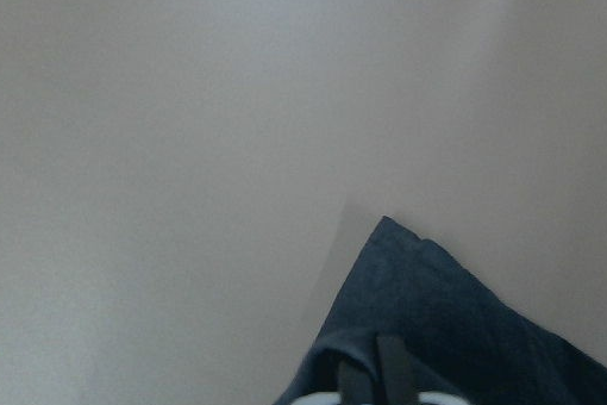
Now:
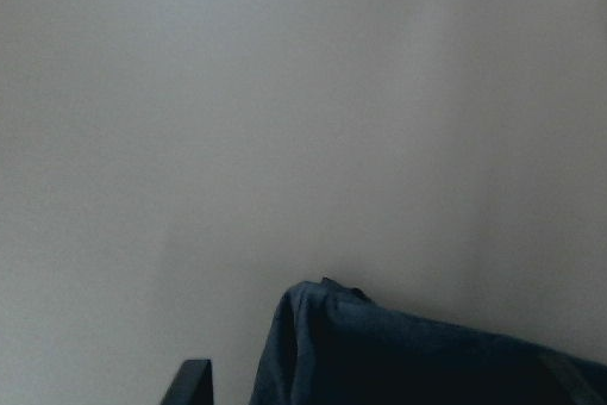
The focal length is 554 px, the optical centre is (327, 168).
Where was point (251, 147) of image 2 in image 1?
[324, 117]
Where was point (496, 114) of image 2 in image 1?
[556, 97]
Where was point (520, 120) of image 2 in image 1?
[580, 103]
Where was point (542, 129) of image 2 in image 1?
[601, 112]
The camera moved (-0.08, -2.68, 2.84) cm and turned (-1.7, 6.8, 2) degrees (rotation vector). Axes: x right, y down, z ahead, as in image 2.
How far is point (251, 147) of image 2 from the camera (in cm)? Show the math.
Same point in image 1: (324, 117)
Lens distortion: small
Without the rotation = (324, 117) rotated by (1.7, -6.8, -2) degrees = (256, 101)
Shift in y = 101 - 147 = -46 px
Pixels from centre = 101 - 168 = -67 px
Depth = (focal length * move down - pixels from centre * move ahead) / shift = (554 * (-2.68) - (-67) * 2.84) / (-46) = (-1484.72 - (-190.28)) / (-46) = -1294.44 / (-46) = 28.1 cm
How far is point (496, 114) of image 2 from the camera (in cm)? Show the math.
Same point in image 1: (556, 97)
Lens distortion: small
Without the rotation = (556, 97) rotated by (1.7, -6.8, -2) degrees = (480, 77)
Shift in y = 77 - 114 = -37 px
Pixels from centre = 77 - 168 = -91 px
Depth = (focal length * move down - pixels from centre * move ahead) / shift = (554 * (-2.68) - (-91) * 2.84) / (-37) = (-1484.72 - (-258.44)) / (-37) = -1226.28 / (-37) = 33.1 cm
